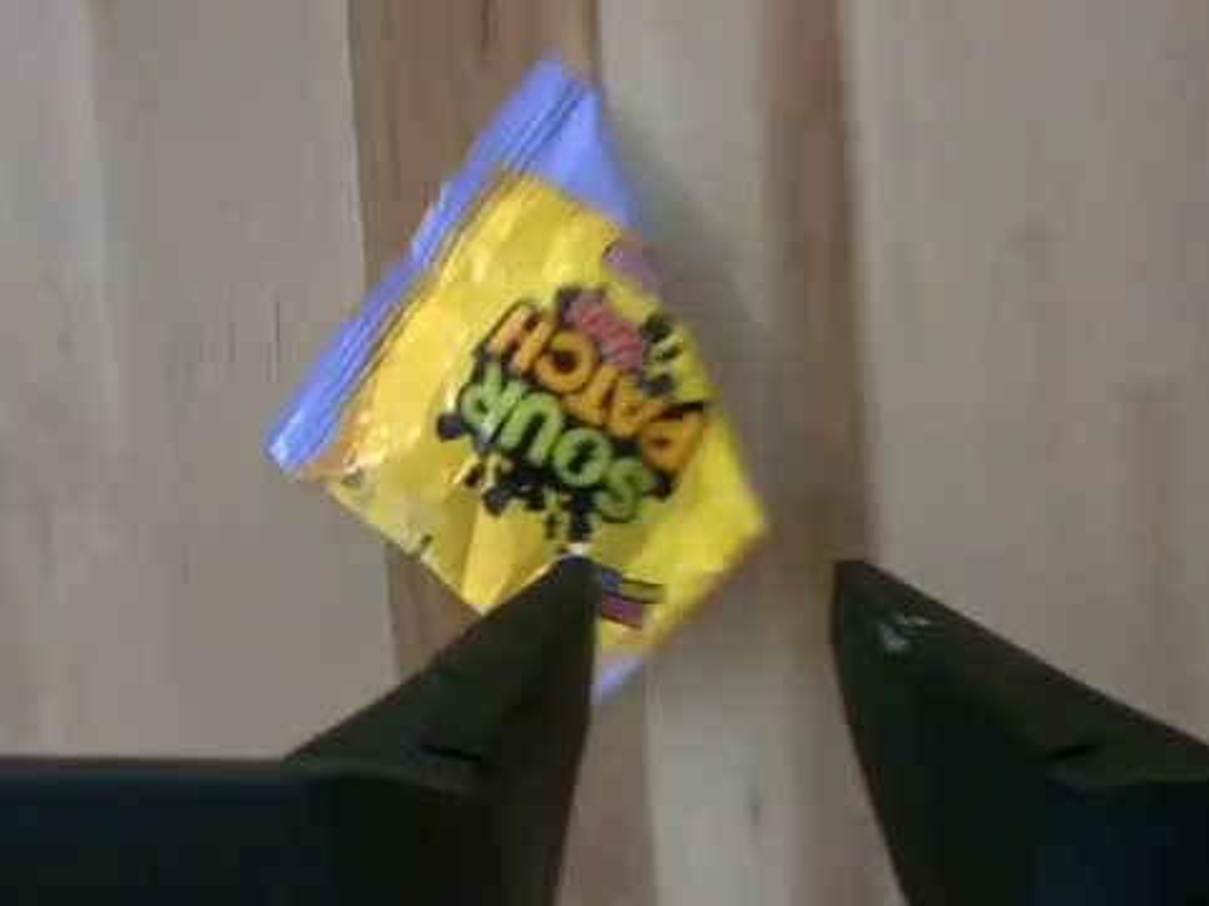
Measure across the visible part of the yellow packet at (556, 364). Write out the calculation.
Physical span: about 7.5 cm
Edge pixels: (405, 253), (762, 515)
Apparent span = sqrt((762 - 405)^2 + (515 - 253)^2) = 443 px
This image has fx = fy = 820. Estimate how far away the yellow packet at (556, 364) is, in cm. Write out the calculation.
Distance = focal length * physical span / apparent span = 820 * 7.5 / 443 = 13.9 cm
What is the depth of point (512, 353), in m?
0.13
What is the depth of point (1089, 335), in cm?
15.0
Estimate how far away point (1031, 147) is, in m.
0.15
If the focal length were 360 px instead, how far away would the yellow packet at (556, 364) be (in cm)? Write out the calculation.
Distance = focal length * physical span / apparent span = 360 * 7.5 / 443 = 6.1 cm
